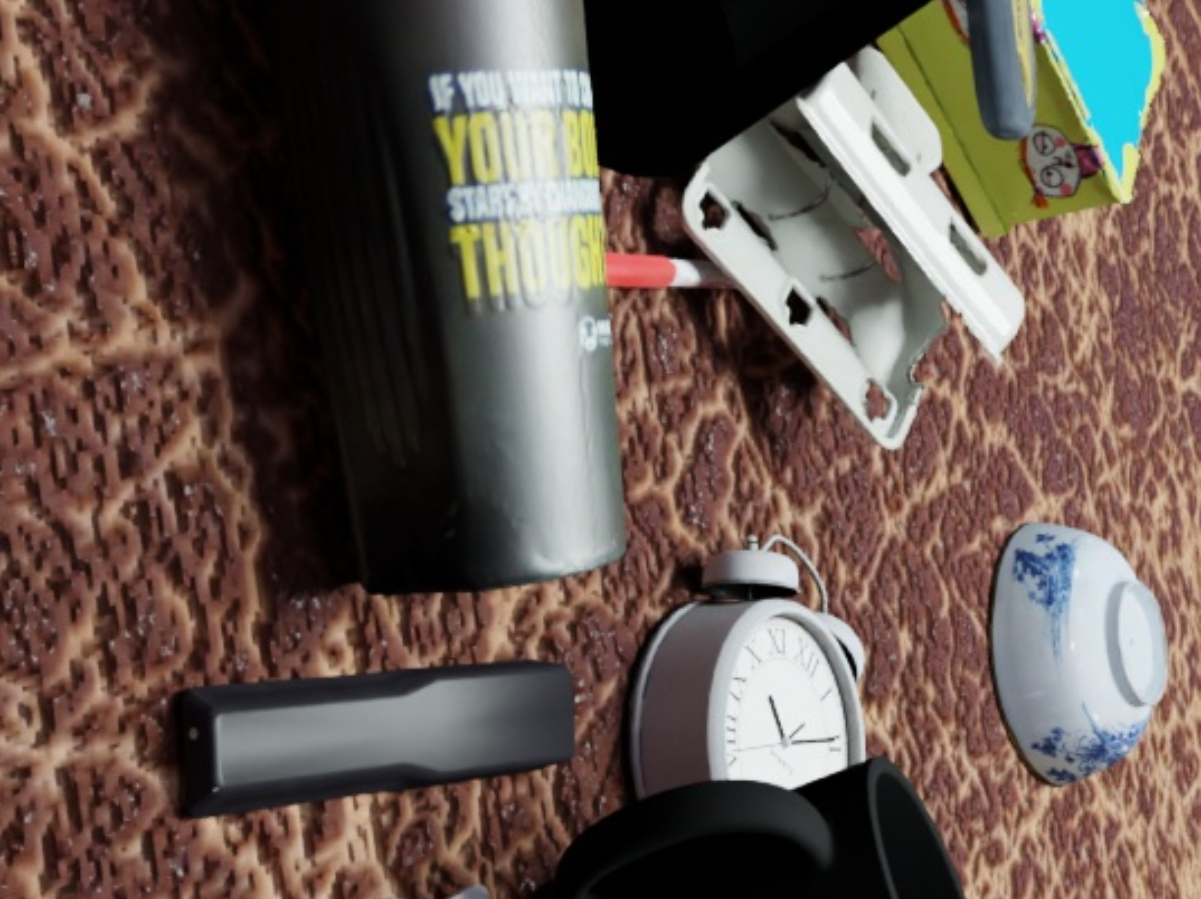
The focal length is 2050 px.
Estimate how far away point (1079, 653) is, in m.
0.859
